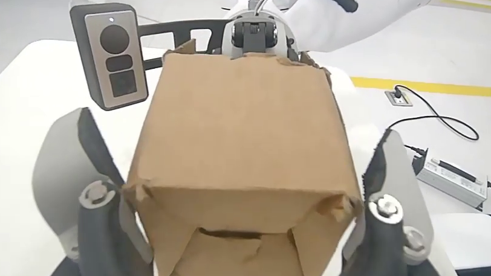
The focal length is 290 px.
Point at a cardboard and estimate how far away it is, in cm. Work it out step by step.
Location: (241, 188)
Edges: (133, 158), (359, 189)
Size in pixels = √((359 - 133)² + (189 - 158)²) = 228 px
Actual size ≈ 7.3 cm
Distance from the camera = focal length · actual size / size in pixels = 290 · 7.3 / 228 = 9.3 cm
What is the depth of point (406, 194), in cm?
8.9
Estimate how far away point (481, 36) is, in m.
2.297
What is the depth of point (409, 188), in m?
0.091
